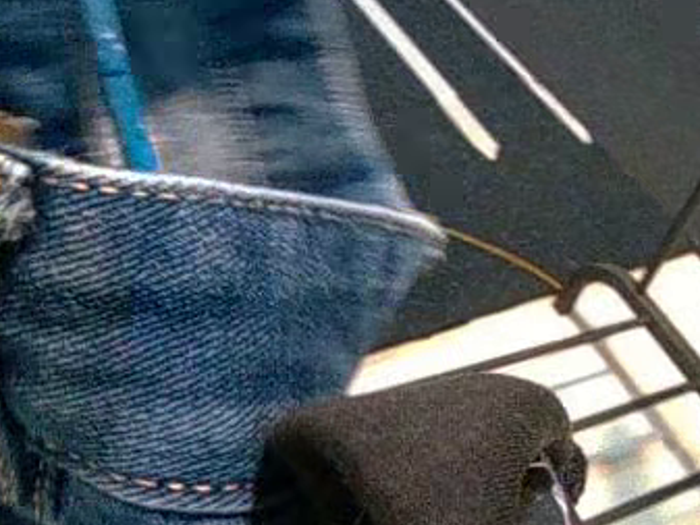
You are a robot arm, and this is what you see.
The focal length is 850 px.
Find the distance between point (179, 420) and the camera. I need it in inches. A rough figure will do.
4 inches

checking depth order, point (212, 416) or point (640, 443) nearer the camera?
A. point (640, 443)
B. point (212, 416)
B

What's the straight distance from point (252, 422) over to point (383, 509), in inches? A rough figure will do.
1 inch

Estimate the distance from the camera to point (493, 389).
A. 7 inches
B. 4 inches
C. 15 inches
B

Pick the farther one: point (252, 422) or point (383, 509).
A. point (383, 509)
B. point (252, 422)
B

